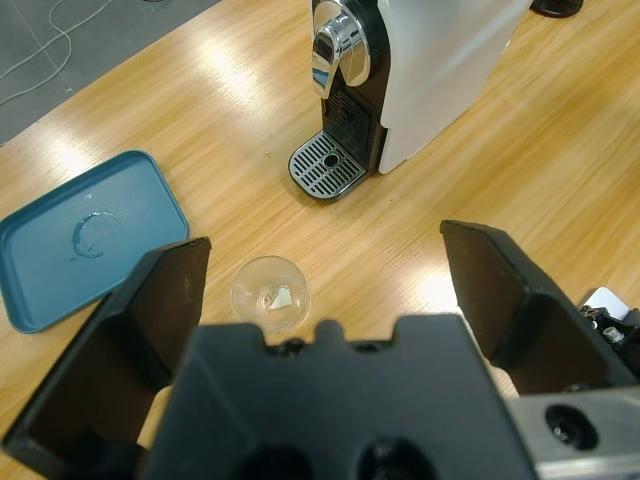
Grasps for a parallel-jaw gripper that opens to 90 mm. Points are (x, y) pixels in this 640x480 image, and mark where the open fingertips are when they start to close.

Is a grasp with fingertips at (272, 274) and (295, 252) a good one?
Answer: Yes

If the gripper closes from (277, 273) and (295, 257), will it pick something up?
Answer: Yes

